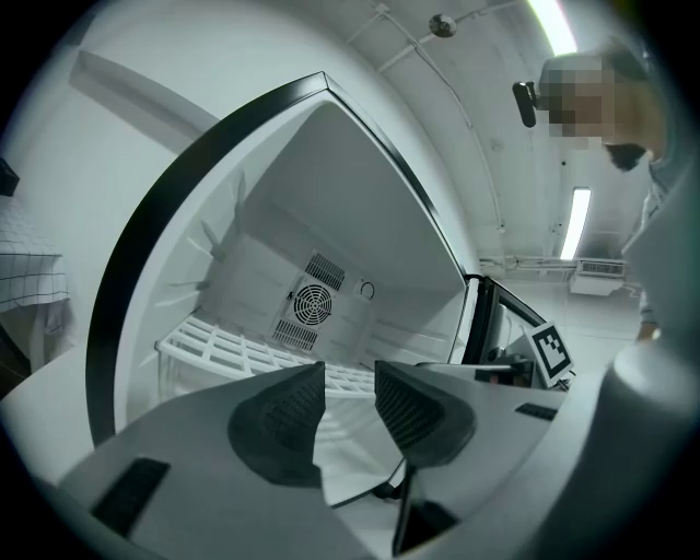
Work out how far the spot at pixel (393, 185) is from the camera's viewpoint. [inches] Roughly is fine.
About 7 inches
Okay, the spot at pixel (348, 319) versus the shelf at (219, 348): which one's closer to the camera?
The shelf at (219, 348)
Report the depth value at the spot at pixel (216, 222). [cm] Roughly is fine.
About 9 centimetres
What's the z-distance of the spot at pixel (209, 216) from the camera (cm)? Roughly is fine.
About 8 centimetres
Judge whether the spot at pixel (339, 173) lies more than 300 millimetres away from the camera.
No
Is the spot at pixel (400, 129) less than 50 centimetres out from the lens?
No
